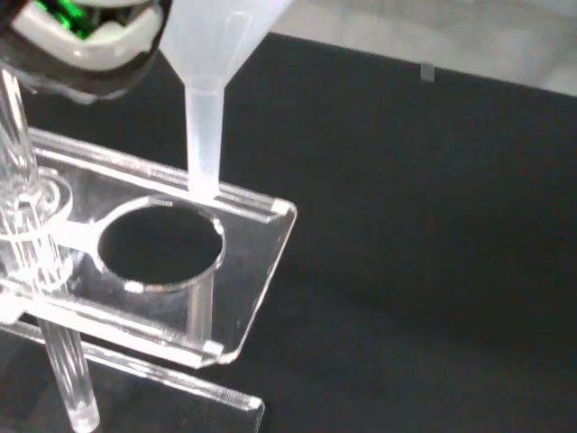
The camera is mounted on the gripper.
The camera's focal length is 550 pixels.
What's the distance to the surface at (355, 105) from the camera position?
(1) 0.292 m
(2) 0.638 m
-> (2)
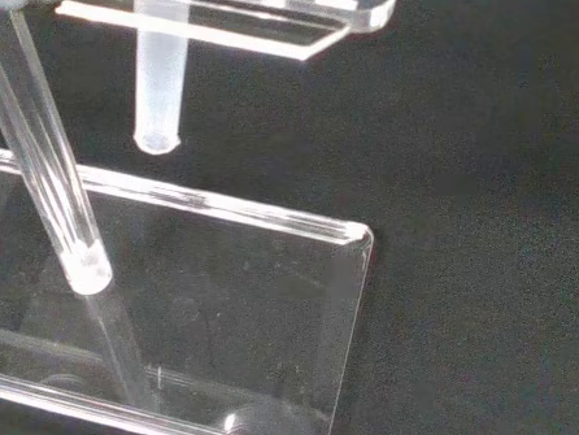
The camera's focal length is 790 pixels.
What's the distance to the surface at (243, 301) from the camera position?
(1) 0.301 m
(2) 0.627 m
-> (1)
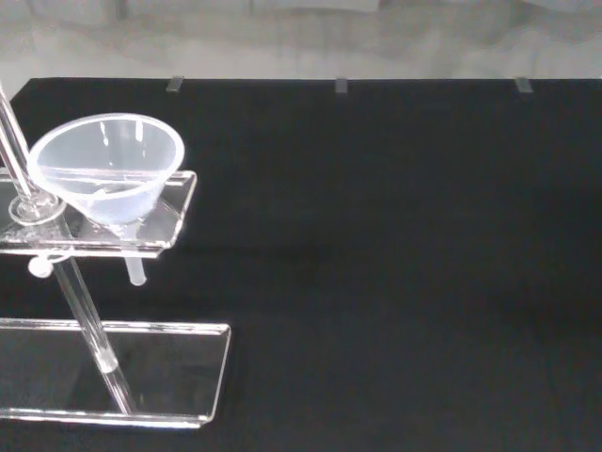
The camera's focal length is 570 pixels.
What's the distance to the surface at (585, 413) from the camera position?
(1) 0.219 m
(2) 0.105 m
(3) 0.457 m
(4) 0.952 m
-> (3)
